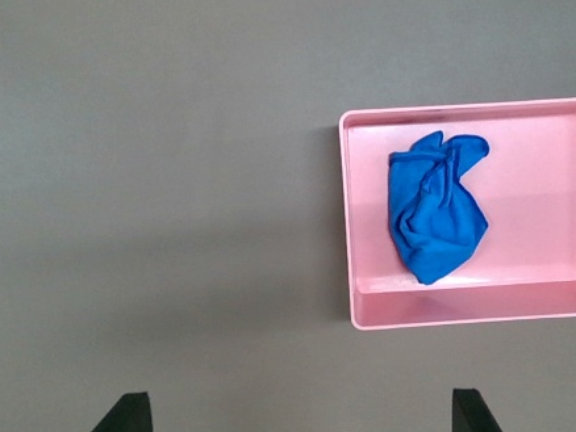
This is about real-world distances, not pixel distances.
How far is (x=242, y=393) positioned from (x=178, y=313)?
139mm

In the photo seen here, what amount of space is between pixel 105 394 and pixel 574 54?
0.748 meters

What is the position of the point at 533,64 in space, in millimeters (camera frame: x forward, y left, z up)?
(589, -297, 184)

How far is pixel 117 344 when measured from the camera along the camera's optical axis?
70.1cm

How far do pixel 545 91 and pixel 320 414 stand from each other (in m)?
0.510

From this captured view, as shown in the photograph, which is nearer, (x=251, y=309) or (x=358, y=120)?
(x=358, y=120)

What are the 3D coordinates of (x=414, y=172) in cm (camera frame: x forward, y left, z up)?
(61.3, -15.6, 5.3)

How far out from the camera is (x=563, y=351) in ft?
2.104

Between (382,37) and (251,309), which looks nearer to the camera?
(382,37)

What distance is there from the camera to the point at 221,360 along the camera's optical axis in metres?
0.690

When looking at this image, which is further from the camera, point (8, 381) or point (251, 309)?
point (8, 381)

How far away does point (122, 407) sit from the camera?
0.143m

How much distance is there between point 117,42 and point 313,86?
24.4cm

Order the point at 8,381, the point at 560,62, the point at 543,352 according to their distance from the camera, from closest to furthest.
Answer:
the point at 560,62 → the point at 543,352 → the point at 8,381

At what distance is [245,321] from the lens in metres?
0.677

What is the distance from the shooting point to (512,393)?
65.7cm

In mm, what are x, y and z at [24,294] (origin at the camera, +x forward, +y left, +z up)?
(702, 345, -104)

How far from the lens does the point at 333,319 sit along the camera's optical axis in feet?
2.182

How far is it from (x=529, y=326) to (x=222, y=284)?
40.5 cm

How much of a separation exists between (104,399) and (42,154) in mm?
337

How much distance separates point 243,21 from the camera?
61.7 centimetres

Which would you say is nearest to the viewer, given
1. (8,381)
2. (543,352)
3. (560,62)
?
(560,62)

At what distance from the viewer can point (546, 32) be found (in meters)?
0.582
